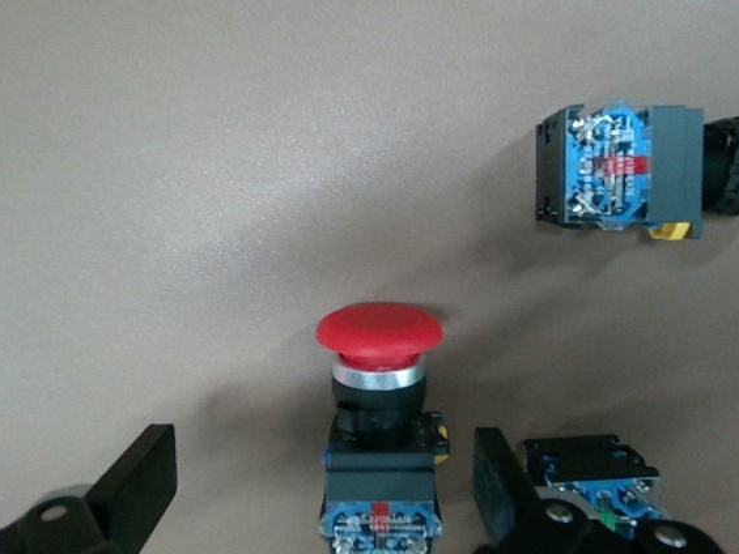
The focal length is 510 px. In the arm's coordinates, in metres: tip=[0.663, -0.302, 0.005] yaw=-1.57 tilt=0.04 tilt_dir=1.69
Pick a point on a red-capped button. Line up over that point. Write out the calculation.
Red-capped button: at (379, 430)
Going straight down, the gripper lands at: (325, 437)
Gap right in the picture ≈ 0.018 m
Gap up in the picture ≈ 0.009 m
Picture right, in the arm's axes = (cos(yaw), sin(yaw)) = (cos(-1.57), sin(-1.57)) = (0.001, -1.000)
Picture up, in the arm's axes = (-sin(yaw), cos(yaw)) = (1.000, 0.001)
Move = gap right * picture right + gap up * picture up = 0.018 * (0.001, -1.000) + 0.009 * (1.000, 0.001) = (0.009, -0.018) m
Goal = tip + move = (0.663, -0.302) + (0.009, -0.018) = (0.672, -0.320) m
Distance to move = sqrt(0.009^2 + (-0.018)^2) = 0.02012 m
Already lined up (within 0.02 m)? 0.02012 >= 0.02, so no
